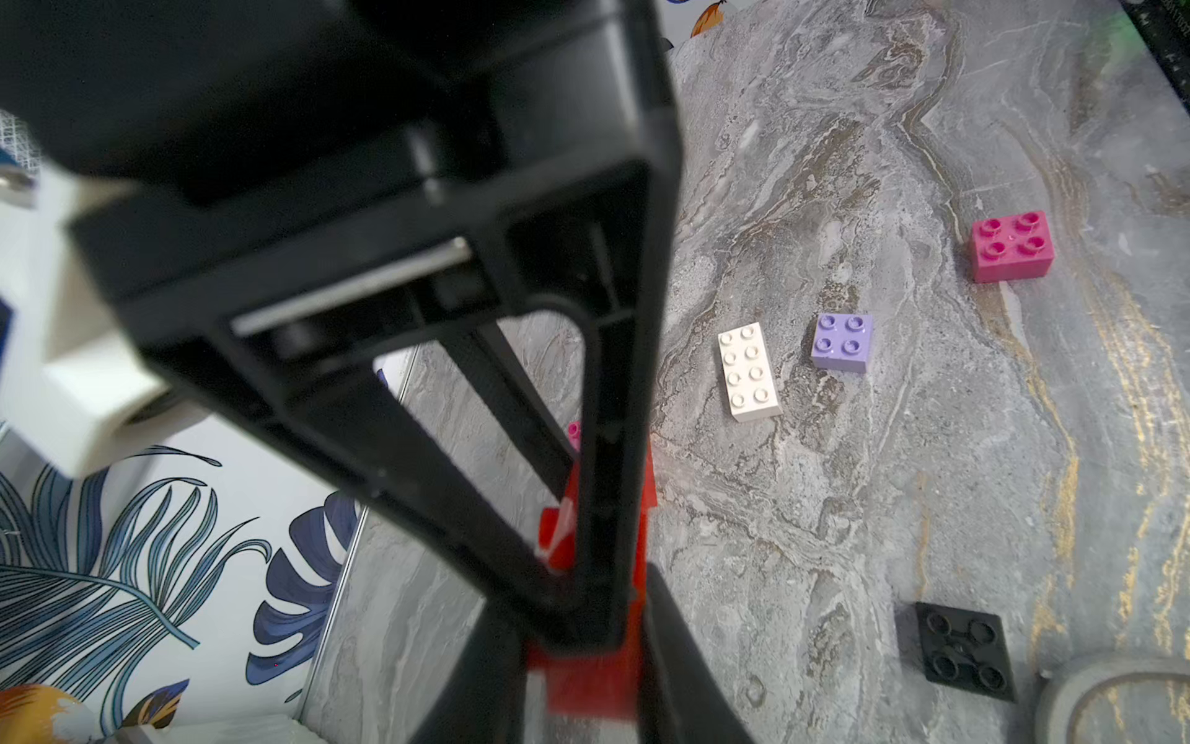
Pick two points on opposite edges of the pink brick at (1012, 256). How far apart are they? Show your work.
Real size ~ 3.6 cm
Opposite edges: (1007, 216), (1015, 279)
Size in pixels = sqrt((1015 - 1007)**2 + (279 - 216)**2) = 64 px
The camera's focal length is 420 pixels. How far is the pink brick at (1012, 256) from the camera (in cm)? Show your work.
Depth = focal length * real size / size in pixels = 420 * 3.6 / 64 = 23.6 cm
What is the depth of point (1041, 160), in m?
0.273
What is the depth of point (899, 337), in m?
0.277
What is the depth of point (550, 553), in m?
0.080
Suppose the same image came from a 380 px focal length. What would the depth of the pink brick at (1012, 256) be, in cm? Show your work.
Depth = focal length * real size / size in pixels = 380 * 3.6 / 64 = 21.4 cm
